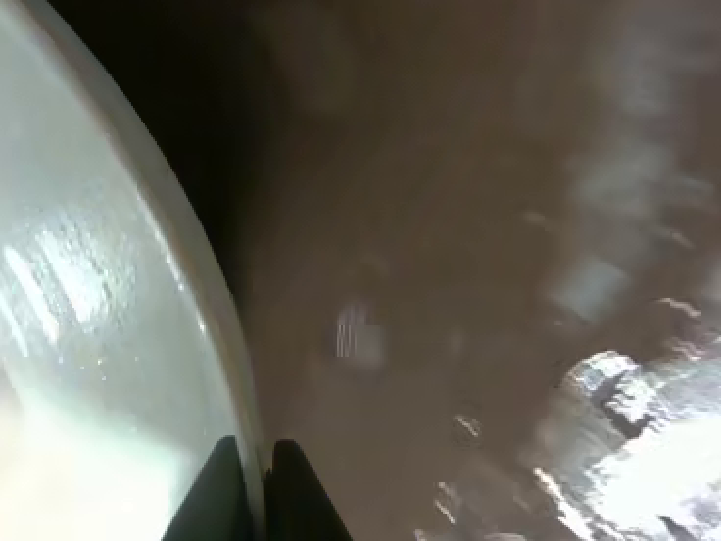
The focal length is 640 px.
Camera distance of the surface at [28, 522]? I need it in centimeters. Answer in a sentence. The picture puts the surface at [28, 522] at a depth of 11.5 cm.
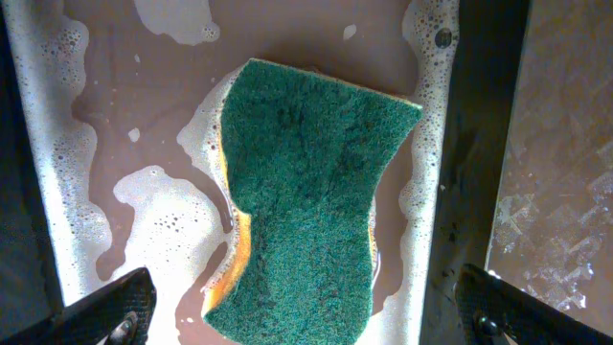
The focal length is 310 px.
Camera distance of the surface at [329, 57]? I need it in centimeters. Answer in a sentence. The picture puts the surface at [329, 57] at a depth of 12.7 cm.
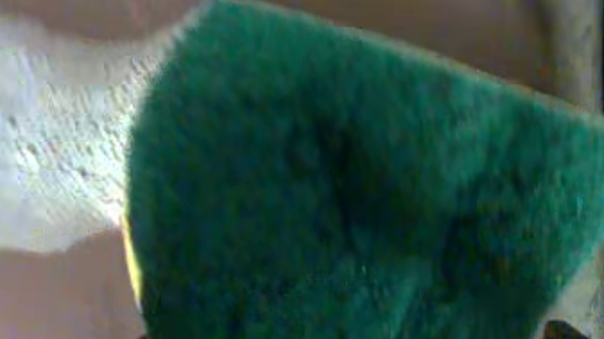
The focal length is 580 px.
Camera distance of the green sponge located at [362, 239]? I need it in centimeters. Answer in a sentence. The picture puts the green sponge located at [362, 239] at a depth of 8.6 cm.
